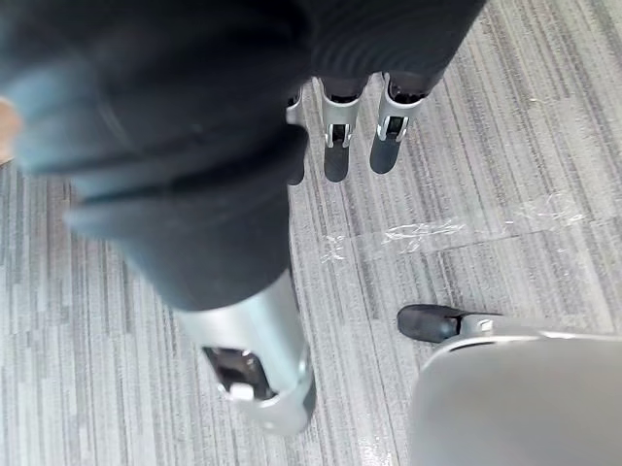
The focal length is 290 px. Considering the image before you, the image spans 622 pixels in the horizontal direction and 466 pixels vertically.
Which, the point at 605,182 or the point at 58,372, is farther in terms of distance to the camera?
the point at 58,372

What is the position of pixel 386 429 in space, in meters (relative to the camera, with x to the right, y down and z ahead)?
(0.157, 0.347, 0.551)

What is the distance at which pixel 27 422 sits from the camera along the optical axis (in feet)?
2.768

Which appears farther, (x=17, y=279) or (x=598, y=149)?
(x=17, y=279)

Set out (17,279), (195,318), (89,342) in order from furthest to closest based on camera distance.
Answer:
(17,279), (89,342), (195,318)

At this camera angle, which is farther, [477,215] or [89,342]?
[89,342]

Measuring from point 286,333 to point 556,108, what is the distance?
74.0 centimetres

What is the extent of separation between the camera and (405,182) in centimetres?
60.6

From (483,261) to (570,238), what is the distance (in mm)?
145

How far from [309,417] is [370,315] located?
0.527m

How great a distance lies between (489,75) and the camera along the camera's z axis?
1.933 feet

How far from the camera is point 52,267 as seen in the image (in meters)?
0.908

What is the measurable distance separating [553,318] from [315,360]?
0.436 meters

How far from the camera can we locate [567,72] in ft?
1.802

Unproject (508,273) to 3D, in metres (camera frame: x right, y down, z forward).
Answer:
(0.373, 0.052, 0.533)

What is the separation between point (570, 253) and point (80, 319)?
3.822ft

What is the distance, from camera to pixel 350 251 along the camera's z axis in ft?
2.030

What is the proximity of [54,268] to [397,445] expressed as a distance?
1047 mm

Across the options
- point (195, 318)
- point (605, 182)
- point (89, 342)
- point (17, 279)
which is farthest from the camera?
point (17, 279)

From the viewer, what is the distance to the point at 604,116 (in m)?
0.522

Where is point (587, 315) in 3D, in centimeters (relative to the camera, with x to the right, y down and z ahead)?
(48.2, 12.0, 49.2)

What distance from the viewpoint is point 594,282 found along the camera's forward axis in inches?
19.50

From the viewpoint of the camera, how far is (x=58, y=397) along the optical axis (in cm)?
81.7
